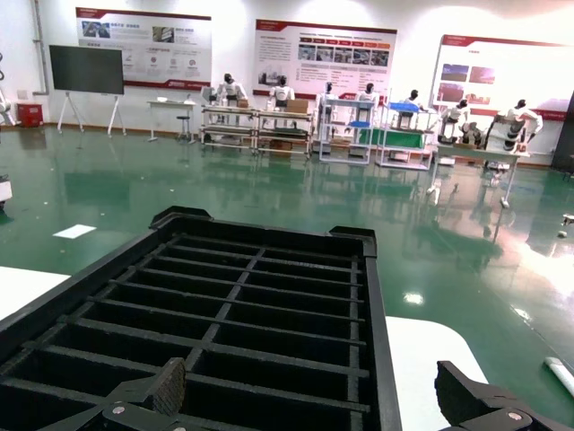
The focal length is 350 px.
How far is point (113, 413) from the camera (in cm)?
9.8
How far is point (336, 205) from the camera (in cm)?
373.8
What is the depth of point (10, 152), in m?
4.848
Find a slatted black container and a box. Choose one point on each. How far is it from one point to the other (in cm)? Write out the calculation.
Slatted black container: pixel (272, 313), depth ≈ 39.3 cm
Box: pixel (30, 117), depth ≈ 642.2 cm
Offset in the image plane ≈ 513.9 cm
Depth offset = 642.2 − 39.3 = 602.9 cm
Distance = √(offset in the image plane² + depth offset²) = √(513.9² + 602.9²) = 792.2 cm
